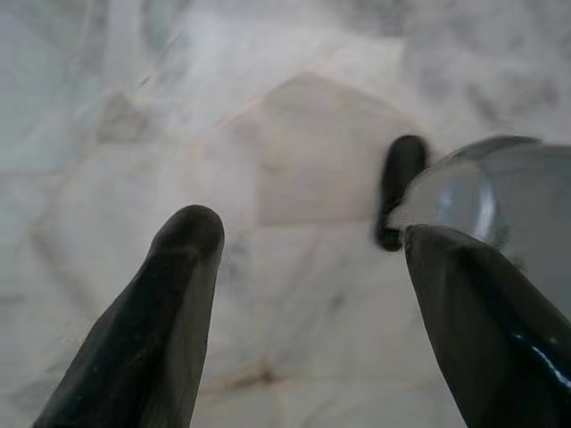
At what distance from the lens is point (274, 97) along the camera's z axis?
0.585 metres

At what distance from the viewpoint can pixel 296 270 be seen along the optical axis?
629 mm

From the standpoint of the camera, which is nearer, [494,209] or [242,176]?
[494,209]

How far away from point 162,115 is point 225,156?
4.87 inches

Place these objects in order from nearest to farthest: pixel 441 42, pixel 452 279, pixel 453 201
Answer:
pixel 452 279 < pixel 453 201 < pixel 441 42

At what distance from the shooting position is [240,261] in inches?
24.89

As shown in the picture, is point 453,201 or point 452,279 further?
point 453,201

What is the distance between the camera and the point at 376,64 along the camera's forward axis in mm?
571

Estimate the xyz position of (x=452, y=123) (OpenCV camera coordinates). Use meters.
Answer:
(0.263, -0.143, 0.576)

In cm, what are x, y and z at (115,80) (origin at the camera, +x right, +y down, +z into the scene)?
(-28.5, -22.0, 60.0)

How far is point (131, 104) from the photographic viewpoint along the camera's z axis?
601mm

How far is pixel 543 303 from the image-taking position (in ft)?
0.203

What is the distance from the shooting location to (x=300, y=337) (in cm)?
65.1

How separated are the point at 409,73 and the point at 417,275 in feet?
1.814

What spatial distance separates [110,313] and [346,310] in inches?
24.13

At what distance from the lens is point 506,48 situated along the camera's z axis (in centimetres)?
55.3

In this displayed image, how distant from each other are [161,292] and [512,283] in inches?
2.48

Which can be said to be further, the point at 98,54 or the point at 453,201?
the point at 98,54

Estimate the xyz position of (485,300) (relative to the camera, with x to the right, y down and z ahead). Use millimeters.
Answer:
(36, 16, 65)

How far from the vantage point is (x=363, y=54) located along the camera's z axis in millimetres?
570

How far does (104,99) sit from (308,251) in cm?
42.6

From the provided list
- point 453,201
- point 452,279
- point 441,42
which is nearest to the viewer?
point 452,279

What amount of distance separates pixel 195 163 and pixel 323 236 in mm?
247
